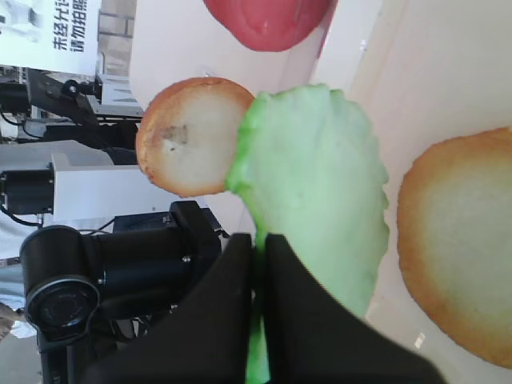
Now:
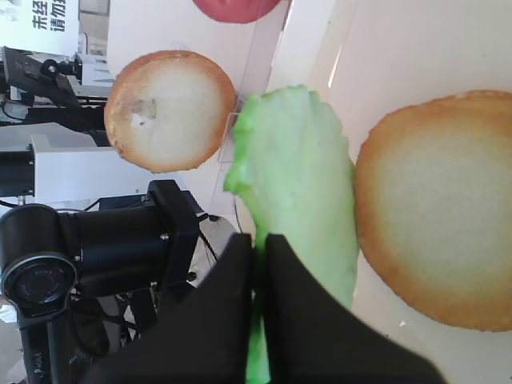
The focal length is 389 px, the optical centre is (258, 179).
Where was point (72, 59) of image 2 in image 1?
[92, 79]
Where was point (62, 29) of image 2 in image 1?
[81, 49]
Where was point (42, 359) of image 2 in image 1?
[61, 383]
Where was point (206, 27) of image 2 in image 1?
[234, 52]
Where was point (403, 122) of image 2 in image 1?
[451, 154]
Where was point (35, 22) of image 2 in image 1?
[55, 43]
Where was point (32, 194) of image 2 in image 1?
[51, 212]
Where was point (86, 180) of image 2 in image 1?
[104, 198]
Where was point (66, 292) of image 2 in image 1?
[87, 315]
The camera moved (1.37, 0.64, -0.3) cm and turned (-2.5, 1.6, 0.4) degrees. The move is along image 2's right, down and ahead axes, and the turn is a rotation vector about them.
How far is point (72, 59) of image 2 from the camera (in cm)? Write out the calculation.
In image 1: (92, 79)
Lens distortion: small
Without the rotation = (92, 79) rotated by (2.5, -1.6, -0.4) degrees = (76, 61)
Disparity in x = 76 - 72 = 4 px, too small to triangulate
Estimated depth ≈ 113.7 cm
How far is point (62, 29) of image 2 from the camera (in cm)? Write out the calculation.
In image 1: (81, 49)
Lens distortion: small
Without the rotation = (81, 49) rotated by (2.5, -1.6, -0.4) degrees = (64, 29)
Disparity in x = 64 - 62 = 2 px, too small to triangulate
Estimated depth ≈ 249.6 cm
